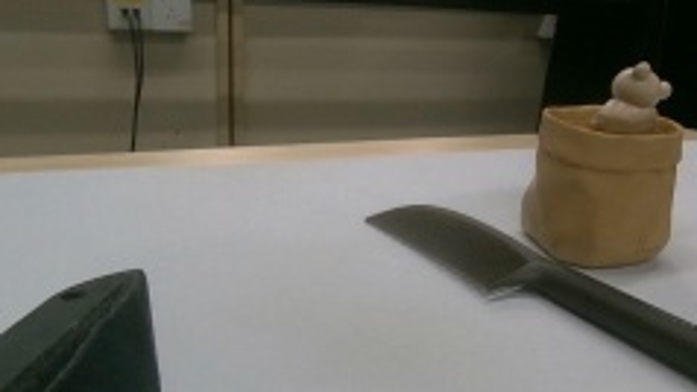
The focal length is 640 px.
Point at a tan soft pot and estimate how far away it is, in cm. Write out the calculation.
Location: (595, 203)
Edges: (538, 178), (671, 197)
Apparent span = sqrt((671 - 538)**2 + (197 - 178)**2) = 134 px
True span ~ 7.3 cm
Distance = focal length * true span / apparent span = 640 * 7.3 / 134 = 34.9 cm
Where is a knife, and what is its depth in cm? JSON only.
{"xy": [502, 267], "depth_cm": 33.2}
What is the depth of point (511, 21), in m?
1.723
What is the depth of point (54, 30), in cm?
127.7
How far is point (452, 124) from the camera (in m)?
1.805
